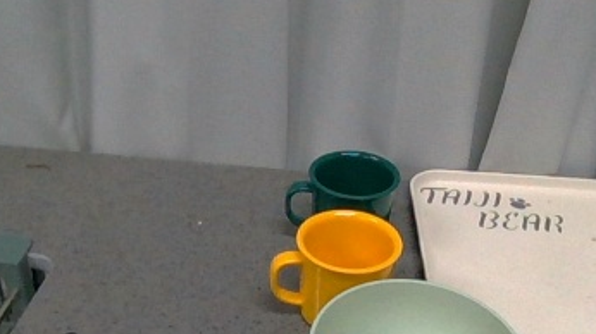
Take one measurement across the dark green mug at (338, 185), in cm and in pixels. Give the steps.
Actual span: about 9.3 cm
Edges: (288, 190), (398, 181)
Apparent span = sqrt((398 - 288)^2 + (190 - 181)^2) = 110 px
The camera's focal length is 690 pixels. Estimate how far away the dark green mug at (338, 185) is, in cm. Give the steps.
Distance = focal length * actual span / apparent span = 690 * 9.3 / 110 = 58.3 cm
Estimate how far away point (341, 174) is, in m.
0.601
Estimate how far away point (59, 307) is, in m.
0.525
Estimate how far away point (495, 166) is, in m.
0.694
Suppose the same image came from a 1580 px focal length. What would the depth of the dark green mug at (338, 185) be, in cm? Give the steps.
Distance = focal length * actual span / apparent span = 1580 * 9.3 / 110 = 133.6 cm
